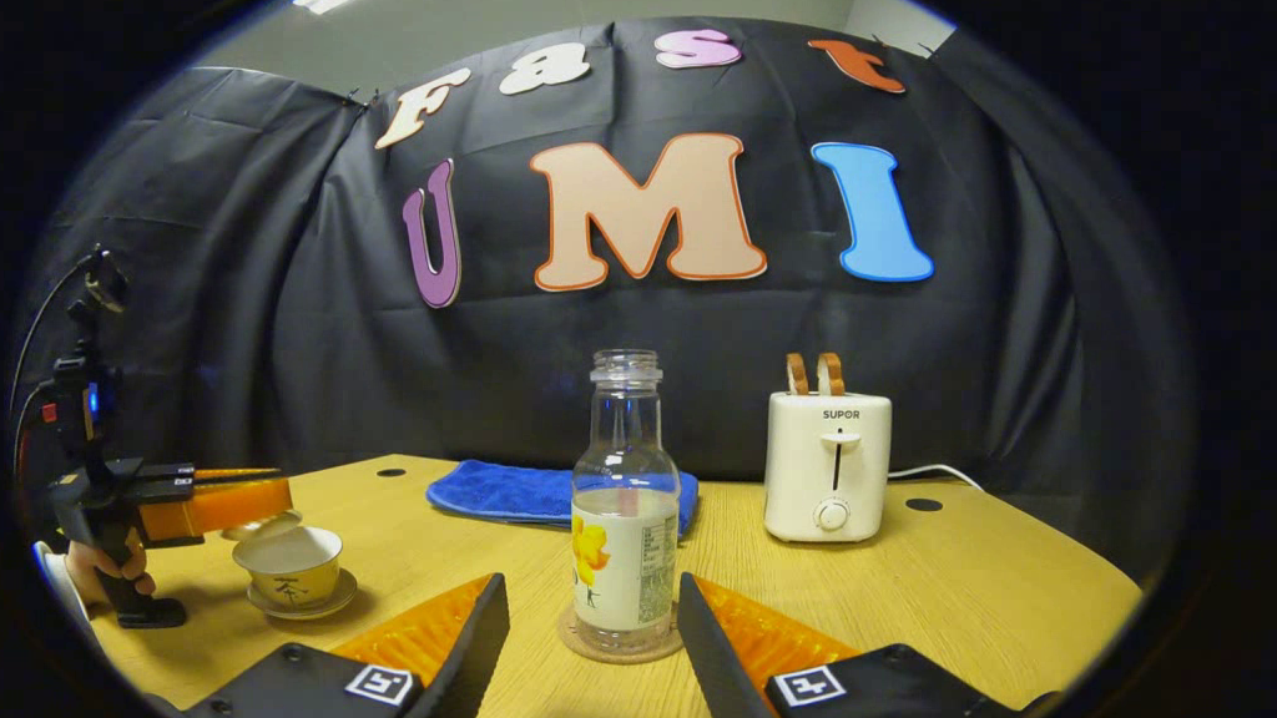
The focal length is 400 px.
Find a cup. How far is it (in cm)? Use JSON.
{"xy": [288, 560], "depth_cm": 18.0}
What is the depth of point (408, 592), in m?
0.27
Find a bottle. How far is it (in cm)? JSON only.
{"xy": [627, 476], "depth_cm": 18.7}
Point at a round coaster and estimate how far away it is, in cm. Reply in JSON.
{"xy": [666, 651], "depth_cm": 19.5}
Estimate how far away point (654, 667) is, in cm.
18.6
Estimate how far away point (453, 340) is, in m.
0.71
